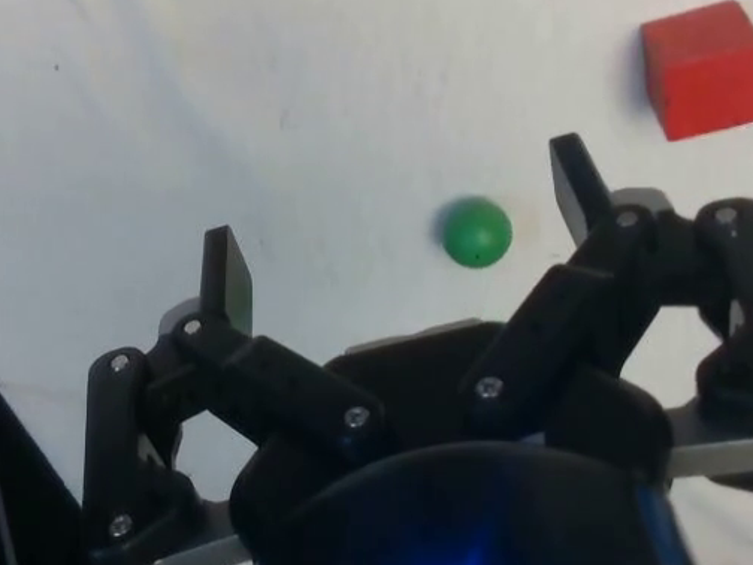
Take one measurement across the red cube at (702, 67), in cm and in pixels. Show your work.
True span ≈ 6.6 cm
Edge pixels: (689, 11), (718, 130)
Apparent span = sqrt((718 - 689)^2 + (130 - 11)^2) = 122 px
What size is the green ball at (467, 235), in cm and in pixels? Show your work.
True span ≈ 4.3 cm
Edge pixels: (448, 255), (498, 206)
Apparent span = sqrt((498 - 448)^2 + (255 - 206)^2) = 70 px
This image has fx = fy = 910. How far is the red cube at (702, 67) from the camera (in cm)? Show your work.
Depth = focal length * true span / apparent span = 910 * 6.6 / 122 = 49.2 cm
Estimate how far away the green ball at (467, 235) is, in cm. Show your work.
Depth = focal length * true span / apparent span = 910 * 4.3 / 70 = 55.9 cm
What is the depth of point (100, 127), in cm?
57.1
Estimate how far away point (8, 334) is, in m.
0.71
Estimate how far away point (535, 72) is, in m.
0.53
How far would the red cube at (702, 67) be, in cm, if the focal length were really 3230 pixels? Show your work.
Depth = focal length * true span / apparent span = 3230 * 6.6 / 122 = 174.7 cm
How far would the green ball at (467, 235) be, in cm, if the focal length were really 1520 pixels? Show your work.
Depth = focal length * true span / apparent span = 1520 * 4.3 / 70 = 93.4 cm
